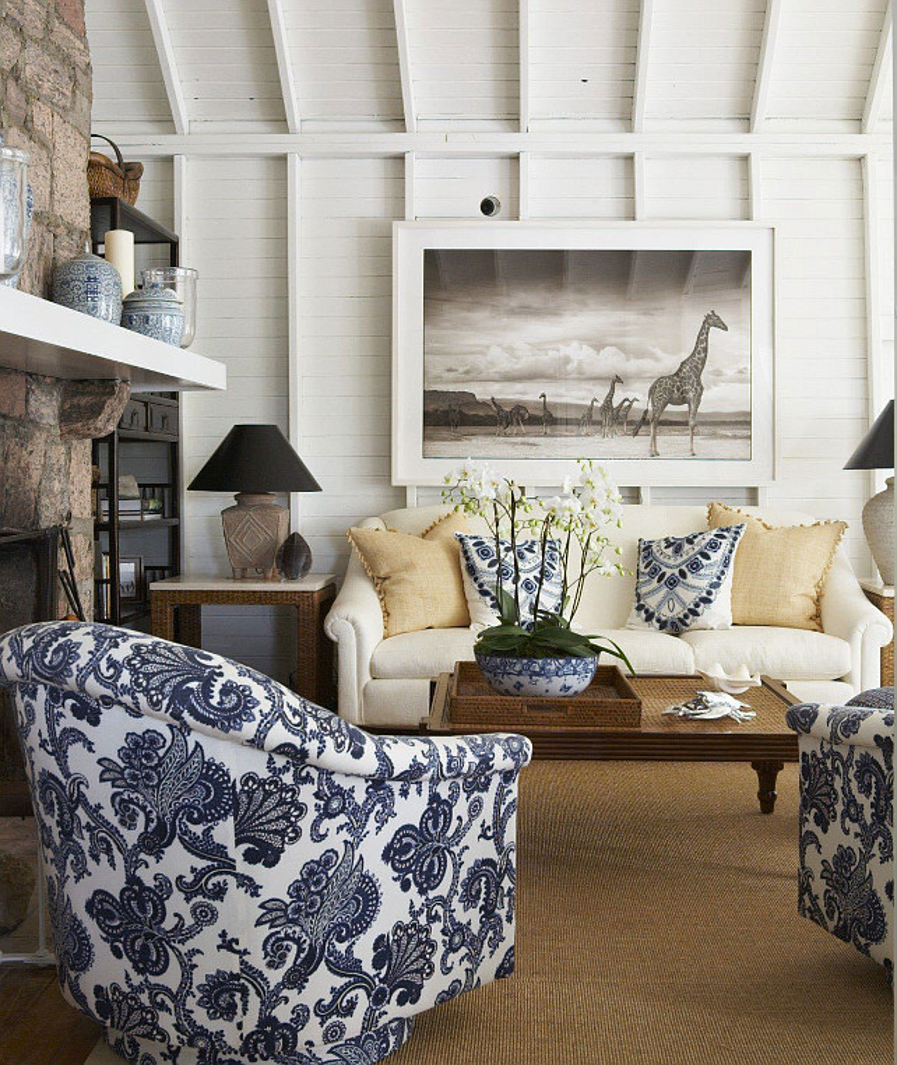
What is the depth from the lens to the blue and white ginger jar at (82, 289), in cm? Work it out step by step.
Edge pixels: (87, 252), (87, 315)
Actual size parallel to the image plane ~ 17.1 cm
Size in pixels = 315 - 252 = 63 px
Focal length ~ 1090 px
Distance from the camera = focal length * actual size / size in pixels = 1090 * 17.1 / 63 = 295.9 cm
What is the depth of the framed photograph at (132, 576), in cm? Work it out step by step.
Edge pixels: (130, 557), (130, 599)
Actual size parallel to the image plane ~ 18.7 cm
Size in pixels = 599 - 557 = 42 px
Distance from the camera = focal length * actual size / size in pixels = 1090 * 18.7 / 42 = 485.3 cm
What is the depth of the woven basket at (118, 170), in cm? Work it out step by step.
Edge pixels: (101, 134), (101, 198)
Actual size parallel to the image plane ~ 26.5 cm
Size in pixels = 198 - 134 = 64 px
Distance from the camera = focal length * actual size / size in pixels = 1090 * 26.5 / 64 = 451.3 cm
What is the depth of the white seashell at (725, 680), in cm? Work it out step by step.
Edge pixels: (699, 675), (761, 679)
Actual size parallel to the image plane ~ 19.1 cm
Size in pixels = sqrt((761 - 699)**2 + (679 - 675)**2) = 62 px
Distance from the camera = focal length * actual size / size in pixels = 1090 * 19.1 / 62 = 335.8 cm
